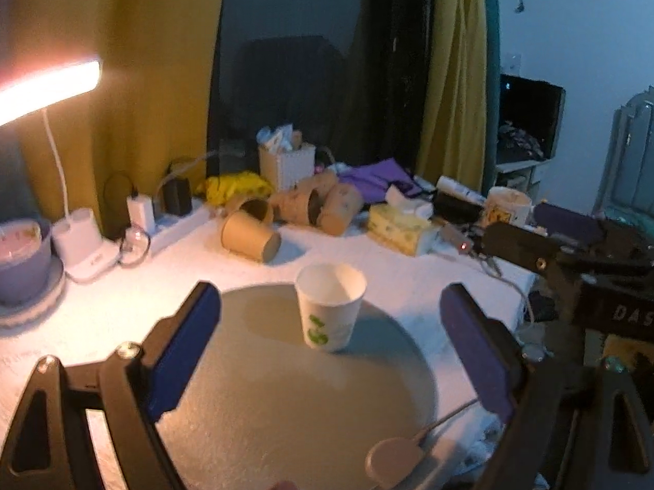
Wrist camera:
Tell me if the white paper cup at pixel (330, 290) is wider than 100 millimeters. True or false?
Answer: False.
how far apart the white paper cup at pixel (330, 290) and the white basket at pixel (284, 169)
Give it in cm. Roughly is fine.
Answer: I get 36 centimeters.
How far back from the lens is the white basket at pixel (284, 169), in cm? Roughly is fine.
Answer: The depth is 65 centimeters.
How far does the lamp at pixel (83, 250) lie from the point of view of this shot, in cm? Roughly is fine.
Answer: Around 39 centimeters.
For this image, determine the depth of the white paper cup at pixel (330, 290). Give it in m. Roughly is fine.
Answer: Roughly 0.35 meters from the viewpoint.
